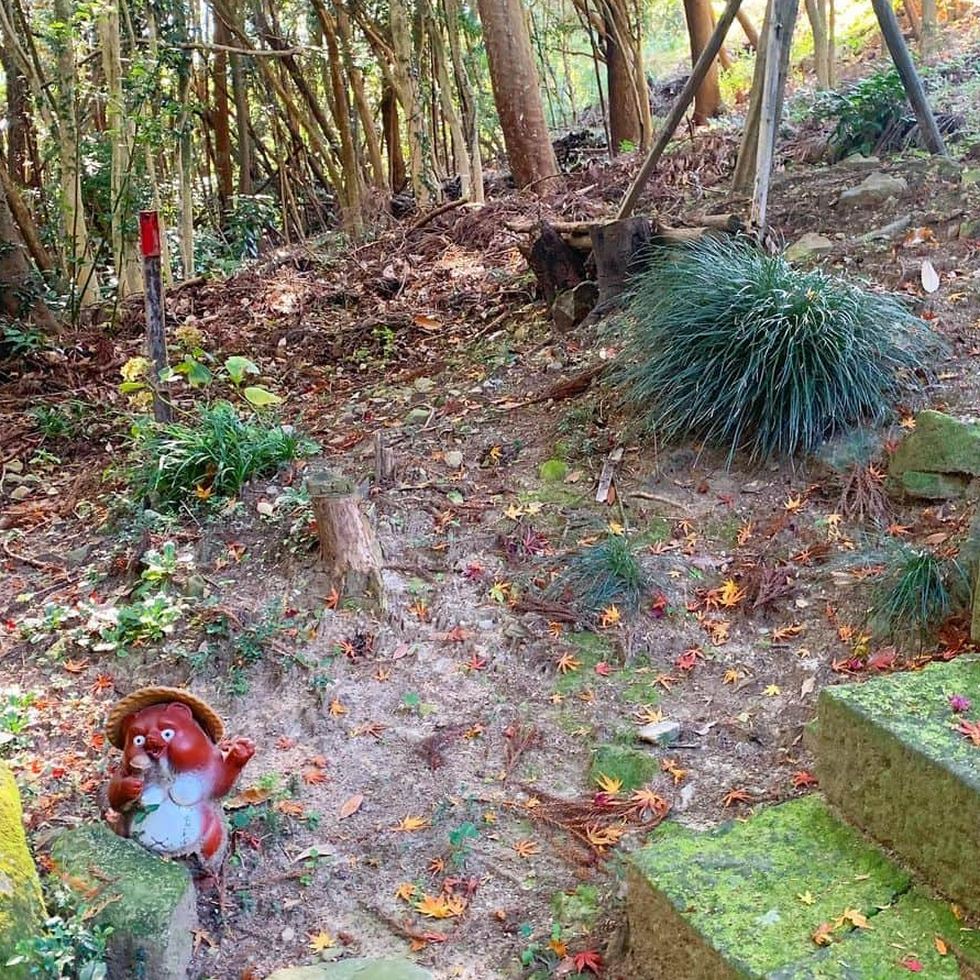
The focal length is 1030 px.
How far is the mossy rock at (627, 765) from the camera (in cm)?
256.8
